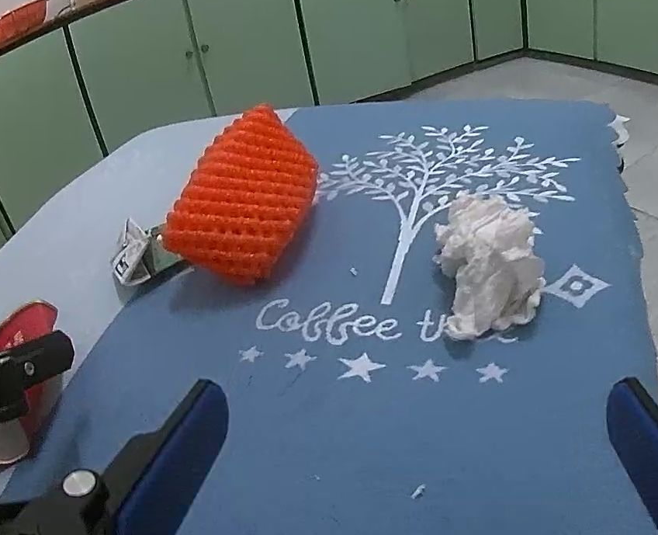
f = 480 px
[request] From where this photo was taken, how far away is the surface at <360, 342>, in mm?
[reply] approximately 217 millimeters
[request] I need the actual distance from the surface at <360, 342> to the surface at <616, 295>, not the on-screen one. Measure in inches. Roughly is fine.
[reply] approximately 5 inches
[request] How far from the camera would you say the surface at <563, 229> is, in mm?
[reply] approximately 244 millimeters
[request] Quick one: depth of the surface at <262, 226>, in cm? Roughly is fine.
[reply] approximately 26 centimeters
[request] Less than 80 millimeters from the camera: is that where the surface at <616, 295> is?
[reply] nope
